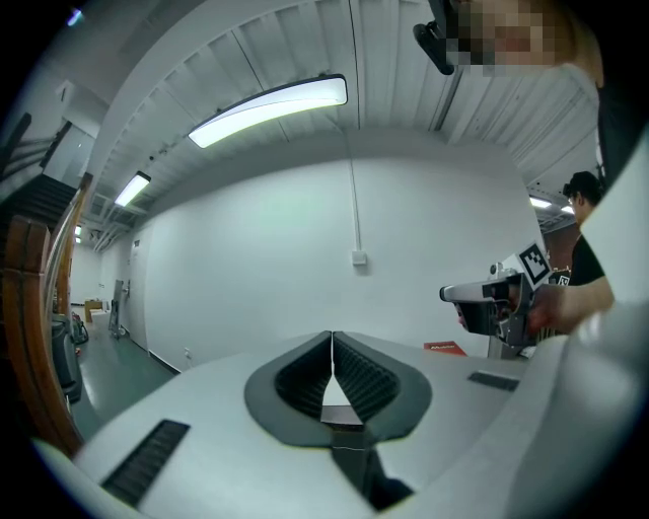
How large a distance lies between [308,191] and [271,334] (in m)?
1.145

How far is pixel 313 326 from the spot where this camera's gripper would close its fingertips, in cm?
98.0

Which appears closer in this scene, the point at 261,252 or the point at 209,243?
the point at 261,252

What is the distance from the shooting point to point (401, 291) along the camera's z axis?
3.060 ft

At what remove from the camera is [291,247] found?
1110 millimetres

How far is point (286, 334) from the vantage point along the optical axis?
3.328 ft

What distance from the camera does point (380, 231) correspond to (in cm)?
101.8

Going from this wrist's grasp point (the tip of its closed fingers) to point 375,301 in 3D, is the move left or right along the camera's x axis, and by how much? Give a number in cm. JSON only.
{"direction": "right", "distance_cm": 31.6}

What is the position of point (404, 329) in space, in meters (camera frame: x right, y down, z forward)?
(0.512, 0.471, 0.886)

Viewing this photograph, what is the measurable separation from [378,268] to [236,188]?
4.899ft

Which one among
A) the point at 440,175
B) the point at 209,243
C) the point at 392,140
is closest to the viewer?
the point at 440,175

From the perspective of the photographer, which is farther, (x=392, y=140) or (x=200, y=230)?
(x=200, y=230)

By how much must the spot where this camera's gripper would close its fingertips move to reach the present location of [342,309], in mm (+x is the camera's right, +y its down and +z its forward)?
(100, 288, 871)

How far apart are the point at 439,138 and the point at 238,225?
6.837 feet

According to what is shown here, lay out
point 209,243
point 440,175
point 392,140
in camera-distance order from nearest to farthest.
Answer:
point 440,175, point 392,140, point 209,243

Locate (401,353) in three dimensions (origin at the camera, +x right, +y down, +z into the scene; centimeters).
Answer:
(4.2, 5.3, 7.2)

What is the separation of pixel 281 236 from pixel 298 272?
0.310 metres

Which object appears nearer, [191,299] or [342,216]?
[342,216]

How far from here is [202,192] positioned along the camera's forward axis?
1.418 m

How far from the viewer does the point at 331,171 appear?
45.63 inches

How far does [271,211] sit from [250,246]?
336 millimetres

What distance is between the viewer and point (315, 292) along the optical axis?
102.9cm

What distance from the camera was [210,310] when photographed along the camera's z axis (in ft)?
3.806

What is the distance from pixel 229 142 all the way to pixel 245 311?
5.503 ft

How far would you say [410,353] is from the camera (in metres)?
0.070

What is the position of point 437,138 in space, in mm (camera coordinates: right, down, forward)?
(1082, -1169, 1055)

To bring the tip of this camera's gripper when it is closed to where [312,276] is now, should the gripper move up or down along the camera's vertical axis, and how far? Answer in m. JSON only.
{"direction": "down", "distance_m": 0.071}
